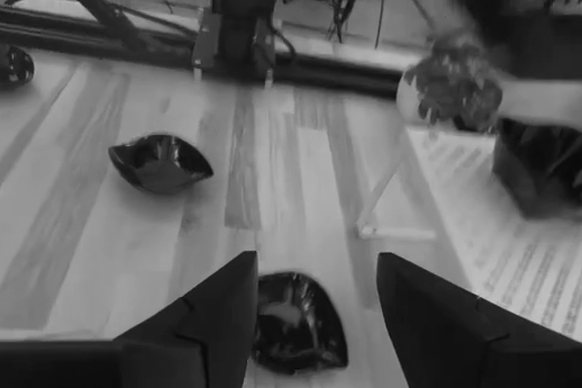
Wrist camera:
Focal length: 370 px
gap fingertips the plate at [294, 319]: 21 cm.
